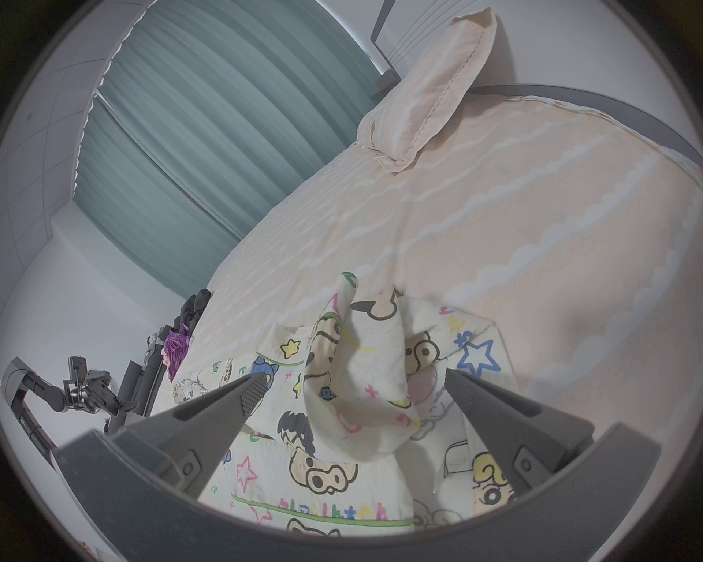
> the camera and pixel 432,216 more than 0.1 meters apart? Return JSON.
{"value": true}
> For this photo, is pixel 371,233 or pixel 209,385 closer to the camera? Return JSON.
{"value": "pixel 371,233"}
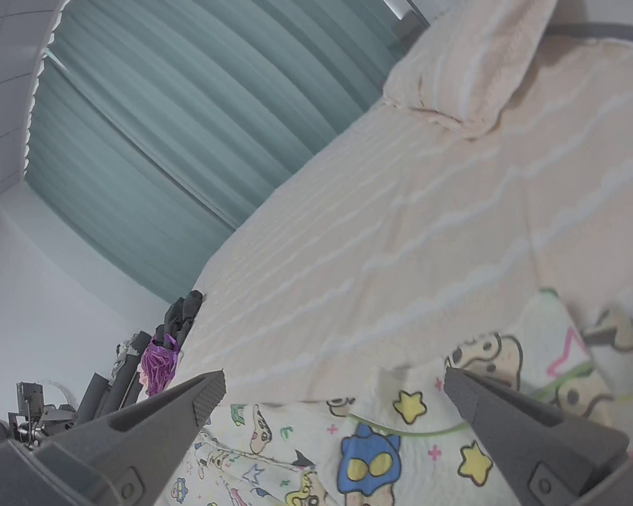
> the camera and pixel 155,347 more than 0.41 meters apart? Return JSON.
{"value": true}
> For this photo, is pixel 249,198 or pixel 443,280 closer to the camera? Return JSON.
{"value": "pixel 443,280"}
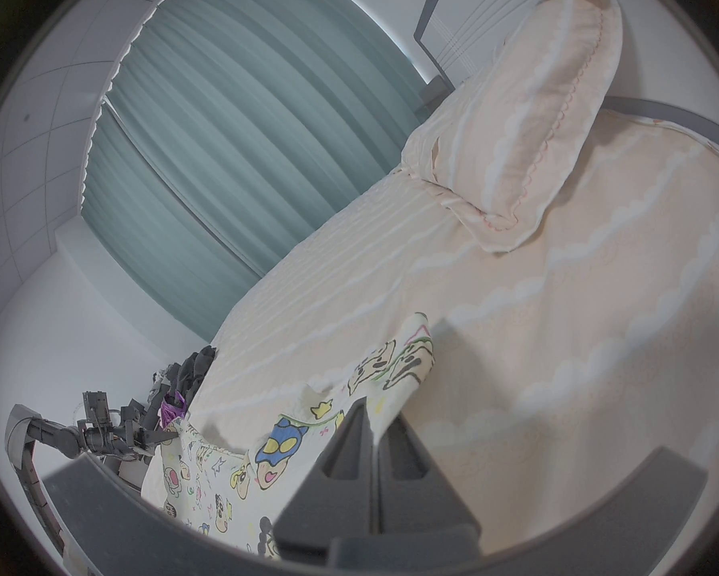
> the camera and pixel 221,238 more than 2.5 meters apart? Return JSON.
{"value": false}
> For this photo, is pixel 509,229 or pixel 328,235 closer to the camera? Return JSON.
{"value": "pixel 509,229"}
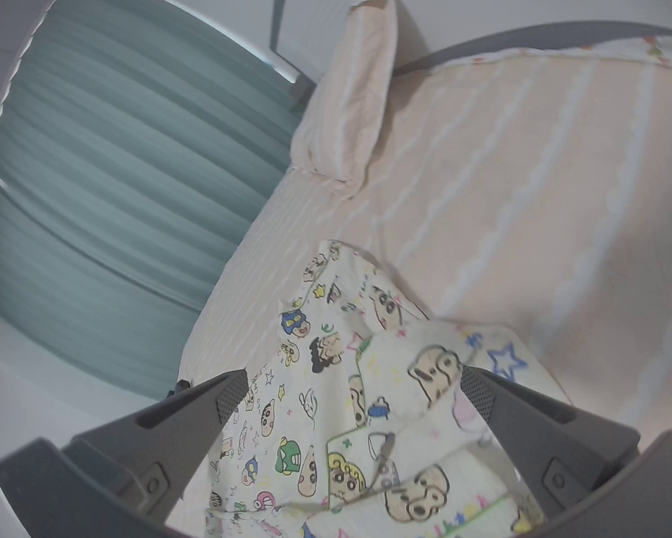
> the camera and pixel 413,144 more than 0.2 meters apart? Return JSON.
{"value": true}
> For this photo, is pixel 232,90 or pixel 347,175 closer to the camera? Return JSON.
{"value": "pixel 347,175"}
